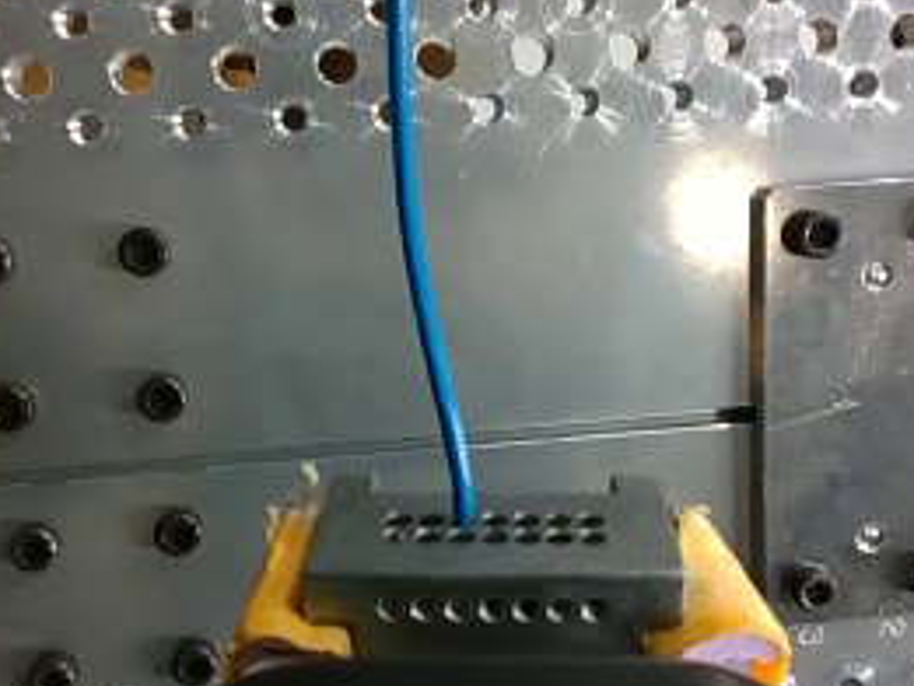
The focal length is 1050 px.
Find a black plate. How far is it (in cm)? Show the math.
Position in the image: (866, 428)
Opposite edges: (868, 180), (868, 614)
Size in pixels = 614 - 180 = 434 px
True size ~ 9.9 cm
Depth = focal length * true size / size in pixels = 1050 * 9.9 / 434 = 24.0 cm
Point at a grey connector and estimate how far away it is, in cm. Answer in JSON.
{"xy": [492, 561], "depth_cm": 11.3}
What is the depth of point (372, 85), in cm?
21.4
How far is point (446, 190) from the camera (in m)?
0.220
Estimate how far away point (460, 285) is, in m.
0.225
